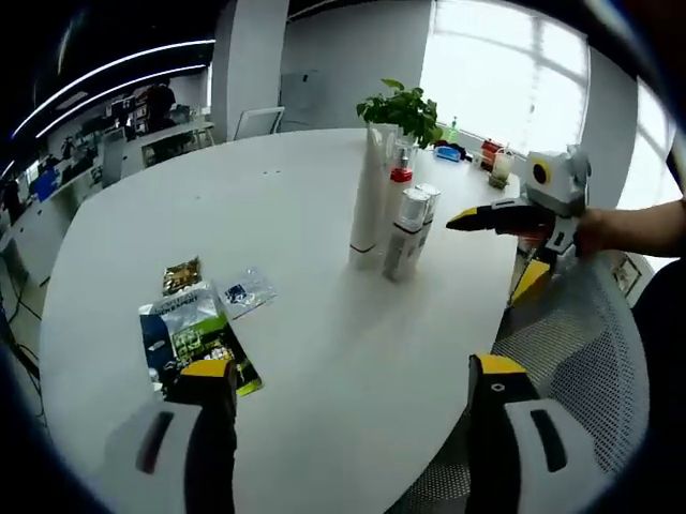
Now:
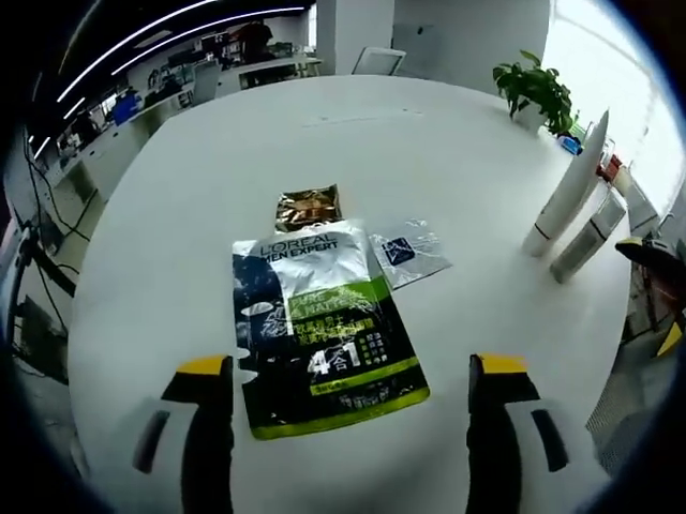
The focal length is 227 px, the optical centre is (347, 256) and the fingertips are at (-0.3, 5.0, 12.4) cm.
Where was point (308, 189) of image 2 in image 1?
[182, 262]
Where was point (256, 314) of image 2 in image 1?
[157, 348]
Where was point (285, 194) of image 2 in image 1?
[168, 269]
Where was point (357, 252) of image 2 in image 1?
[209, 300]
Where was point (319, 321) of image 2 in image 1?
[189, 346]
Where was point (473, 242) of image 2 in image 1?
[297, 274]
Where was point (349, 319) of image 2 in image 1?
[205, 342]
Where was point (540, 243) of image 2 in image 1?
[359, 257]
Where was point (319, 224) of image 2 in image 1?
[188, 286]
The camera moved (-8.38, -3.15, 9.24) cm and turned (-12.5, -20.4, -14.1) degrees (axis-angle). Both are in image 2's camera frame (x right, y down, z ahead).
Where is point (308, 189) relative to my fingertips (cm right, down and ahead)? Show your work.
In image 1: (182, 262)
Lens distortion: too large to triangulate
Depth ≈ 24.0 cm
Right of the camera ≈ -4.4 cm
Down from the camera ≈ -7.5 cm
Offset = (right, down, depth) - fingertips = (-4.4, -7.5, 24.0) - (-0.3, 5.0, 12.4) = (-4.1, -12.5, 11.6) cm
Between the fingers? no
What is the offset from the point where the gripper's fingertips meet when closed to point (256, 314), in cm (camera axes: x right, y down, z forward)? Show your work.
In image 1: (157, 348)
Lens distortion: too large to triangulate
Depth ≈ 15.3 cm
Right of the camera ≈ -6.7 cm
Down from the camera ≈ 4.2 cm
Offset = (right, down, depth) - fingertips = (-6.7, 4.2, 15.3) - (-0.3, 5.0, 12.4) = (-6.4, -0.8, 2.9) cm
Between the fingers? no
